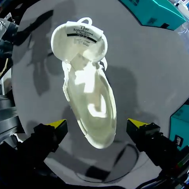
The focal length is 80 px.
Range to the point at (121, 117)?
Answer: Approximately 23.2 centimetres.
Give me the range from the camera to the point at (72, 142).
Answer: Approximately 23.9 centimetres.
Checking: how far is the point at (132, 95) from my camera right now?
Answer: Approximately 22.8 centimetres.
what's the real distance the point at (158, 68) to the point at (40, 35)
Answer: Approximately 47.1 centimetres.
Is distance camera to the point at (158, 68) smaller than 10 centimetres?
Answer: No.
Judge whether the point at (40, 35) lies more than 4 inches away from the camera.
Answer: Yes.
